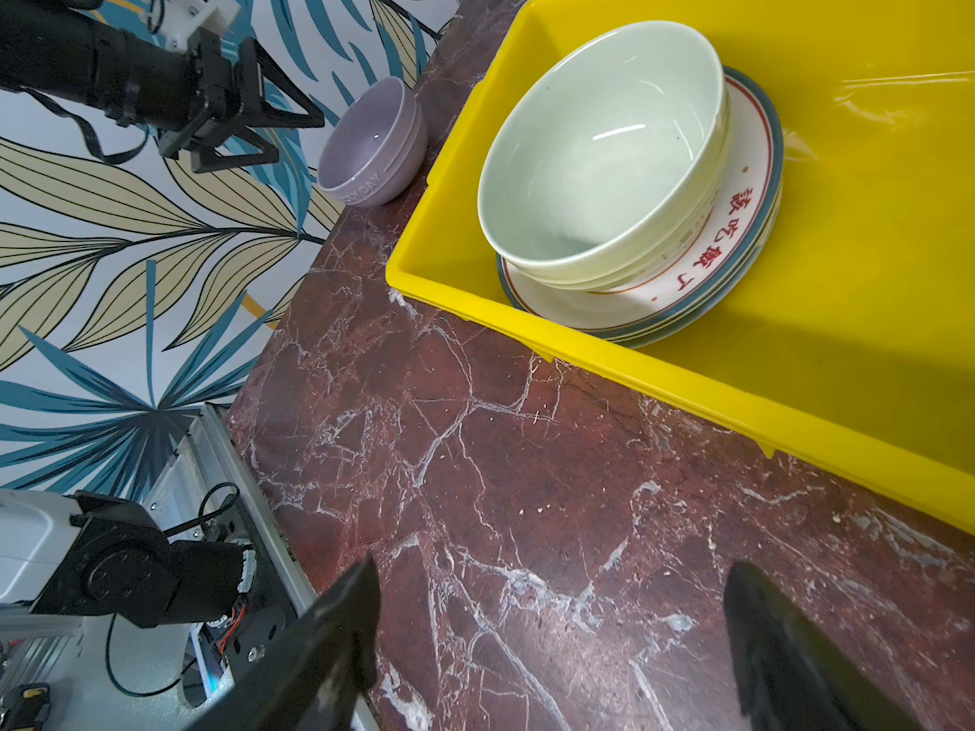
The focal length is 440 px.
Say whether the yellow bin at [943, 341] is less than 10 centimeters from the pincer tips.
no
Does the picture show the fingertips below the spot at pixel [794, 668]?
no
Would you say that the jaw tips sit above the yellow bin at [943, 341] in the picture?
no
